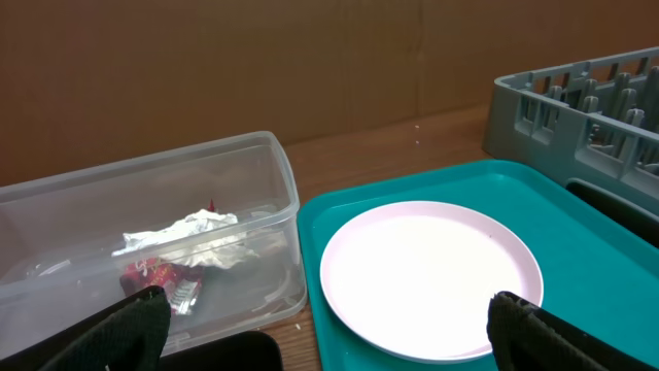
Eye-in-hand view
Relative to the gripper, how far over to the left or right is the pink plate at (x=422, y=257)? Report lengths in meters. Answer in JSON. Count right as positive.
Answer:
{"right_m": 0.088}
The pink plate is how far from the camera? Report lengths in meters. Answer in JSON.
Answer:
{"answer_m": 0.317}
